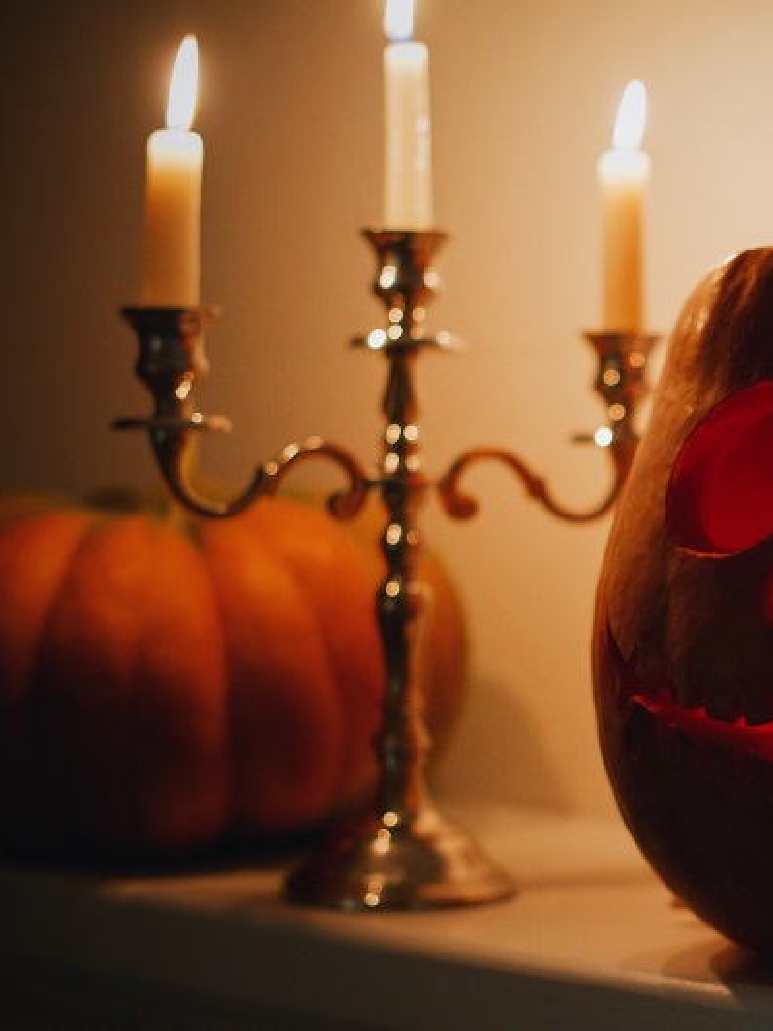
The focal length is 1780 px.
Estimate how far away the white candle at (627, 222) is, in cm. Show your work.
Endpoints: (629, 82), (629, 334)
Actual size ≈ 13.7 cm
Apparent size = 334 − 82 = 252 px
Depth = focal length × actual size ÷ apparent size = 1780 × 13.7 ÷ 252 = 96.8 cm
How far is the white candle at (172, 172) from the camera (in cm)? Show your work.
Endpoints: (182, 39), (174, 309)
Actual size ≈ 13.6 cm
Apparent size = √((182 − 174)² + (309 − 39)²) = 270 px
Depth = focal length × actual size ÷ apparent size = 1780 × 13.6 ÷ 270 = 89.7 cm
